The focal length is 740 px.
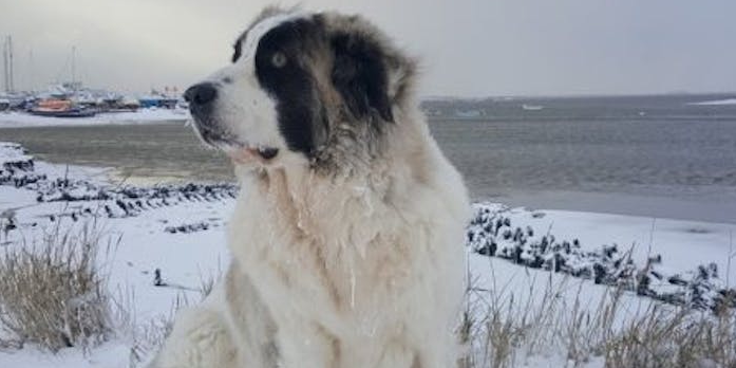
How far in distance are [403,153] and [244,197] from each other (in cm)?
71

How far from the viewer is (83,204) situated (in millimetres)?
13964

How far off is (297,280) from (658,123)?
5030 cm

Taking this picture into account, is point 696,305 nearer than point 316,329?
No

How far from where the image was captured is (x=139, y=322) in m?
5.71

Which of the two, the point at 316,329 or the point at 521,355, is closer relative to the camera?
the point at 316,329

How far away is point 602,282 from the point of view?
6922 millimetres

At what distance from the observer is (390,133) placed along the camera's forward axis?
2.99m

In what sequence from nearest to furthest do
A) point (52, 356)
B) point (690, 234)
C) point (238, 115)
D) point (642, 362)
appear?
point (238, 115) < point (642, 362) < point (52, 356) < point (690, 234)

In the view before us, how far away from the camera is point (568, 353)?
435 cm

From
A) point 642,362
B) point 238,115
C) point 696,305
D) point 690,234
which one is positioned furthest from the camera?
point 690,234

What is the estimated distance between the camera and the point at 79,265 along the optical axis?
19.2ft

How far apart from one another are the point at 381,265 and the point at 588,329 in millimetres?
2158

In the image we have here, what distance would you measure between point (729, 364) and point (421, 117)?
227 cm

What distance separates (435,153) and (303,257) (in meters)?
0.71

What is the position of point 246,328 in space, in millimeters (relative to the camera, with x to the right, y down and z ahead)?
(-532, 633, 3255)

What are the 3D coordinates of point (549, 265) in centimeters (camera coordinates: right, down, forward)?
(199, 90, 803)

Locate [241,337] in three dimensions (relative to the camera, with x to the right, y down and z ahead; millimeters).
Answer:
(-567, 691, 3329)

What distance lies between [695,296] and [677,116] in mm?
58688

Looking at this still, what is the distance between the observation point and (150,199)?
14522 mm

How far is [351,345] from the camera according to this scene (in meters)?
2.97

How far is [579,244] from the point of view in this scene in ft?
29.8
